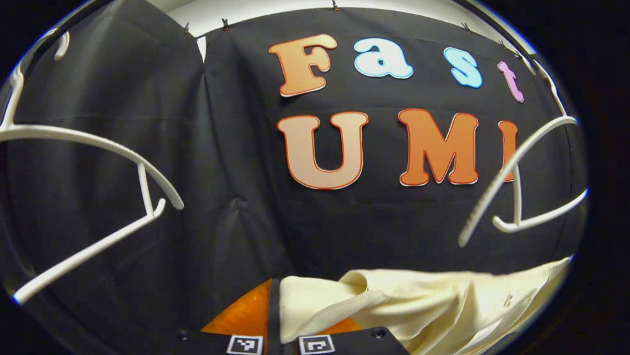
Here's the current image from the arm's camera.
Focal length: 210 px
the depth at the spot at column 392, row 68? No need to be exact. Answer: approx. 69 cm
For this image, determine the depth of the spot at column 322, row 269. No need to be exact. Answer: approx. 90 cm
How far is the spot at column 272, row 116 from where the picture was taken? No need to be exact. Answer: approx. 81 cm
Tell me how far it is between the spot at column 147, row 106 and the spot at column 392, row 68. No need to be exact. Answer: approx. 91 cm
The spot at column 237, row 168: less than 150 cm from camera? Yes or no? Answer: yes
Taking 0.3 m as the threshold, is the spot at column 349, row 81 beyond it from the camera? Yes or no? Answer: yes
